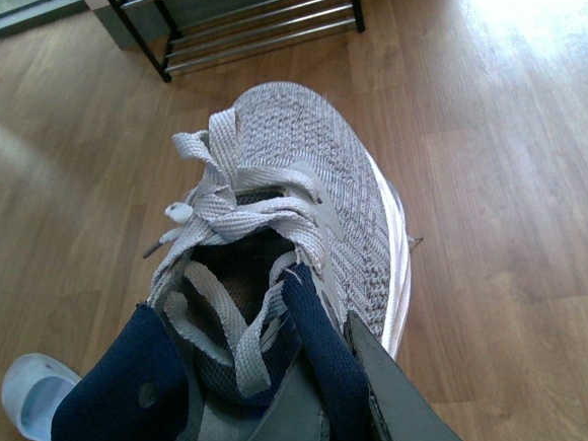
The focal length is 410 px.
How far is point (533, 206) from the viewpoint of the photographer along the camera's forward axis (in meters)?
0.595

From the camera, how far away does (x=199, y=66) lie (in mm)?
1068

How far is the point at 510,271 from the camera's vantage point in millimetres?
560

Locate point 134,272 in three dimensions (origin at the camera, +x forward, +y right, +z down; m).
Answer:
(0.765, -0.301, 0.098)

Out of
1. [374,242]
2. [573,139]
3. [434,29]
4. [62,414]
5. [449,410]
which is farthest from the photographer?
[434,29]

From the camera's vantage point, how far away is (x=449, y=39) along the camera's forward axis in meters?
0.824

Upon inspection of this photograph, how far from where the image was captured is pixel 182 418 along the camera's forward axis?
4.30 inches

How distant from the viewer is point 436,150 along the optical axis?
2.284 ft

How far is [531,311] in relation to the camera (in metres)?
0.524

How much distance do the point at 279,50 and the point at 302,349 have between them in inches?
39.99

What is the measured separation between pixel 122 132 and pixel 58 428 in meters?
1.021

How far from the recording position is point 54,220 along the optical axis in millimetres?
922

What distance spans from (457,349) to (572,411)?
0.141m

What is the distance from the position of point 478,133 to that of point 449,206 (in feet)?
0.509

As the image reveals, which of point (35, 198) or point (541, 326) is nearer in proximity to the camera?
point (541, 326)

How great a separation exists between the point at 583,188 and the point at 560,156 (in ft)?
0.214

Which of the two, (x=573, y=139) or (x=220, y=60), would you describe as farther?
(x=220, y=60)

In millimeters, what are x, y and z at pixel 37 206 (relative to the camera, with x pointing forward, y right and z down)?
(969, -609, -33)

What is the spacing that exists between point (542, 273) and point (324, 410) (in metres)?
0.591

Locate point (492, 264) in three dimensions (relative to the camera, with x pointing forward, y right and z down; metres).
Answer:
(0.573, 0.287, 0.063)

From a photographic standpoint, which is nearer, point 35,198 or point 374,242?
point 374,242

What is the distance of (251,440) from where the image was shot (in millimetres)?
59

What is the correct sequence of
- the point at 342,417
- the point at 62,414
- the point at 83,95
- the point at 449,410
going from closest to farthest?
the point at 342,417 → the point at 62,414 → the point at 449,410 → the point at 83,95
